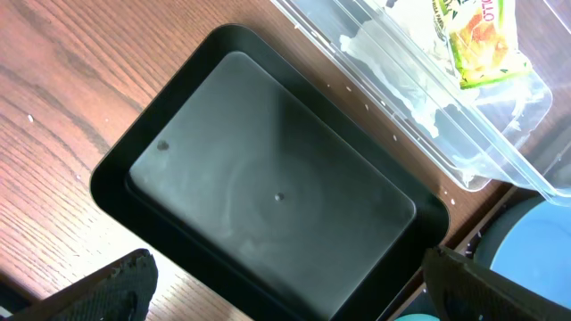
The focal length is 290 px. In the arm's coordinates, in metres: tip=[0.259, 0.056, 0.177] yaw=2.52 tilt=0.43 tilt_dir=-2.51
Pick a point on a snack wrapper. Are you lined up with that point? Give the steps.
Snack wrapper: pixel (475, 22)
Where the gripper would land: (259, 186)
Gap right in the picture ~ 0.176 m
Gap up in the picture ~ 0.144 m
Picture right, in the arm's axes = (cos(yaw), sin(yaw)) = (cos(2.52), sin(2.52)) = (-0.813, 0.582)
Picture up, in the arm's axes = (-sin(yaw), cos(yaw)) = (-0.582, -0.813)
Move = gap right * picture right + gap up * picture up = 0.176 * (-0.813, 0.582) + 0.144 * (-0.582, -0.813) = (-0.227, -0.015) m
New position = tip + move = (0.259, 0.056) + (-0.227, -0.015) = (0.032, 0.041) m
Distance to move = sqrt((-0.227)**2 + (-0.015)**2) = 0.227 m
Lined up (within 0.02 m)? 0.227 >= 0.02, so no
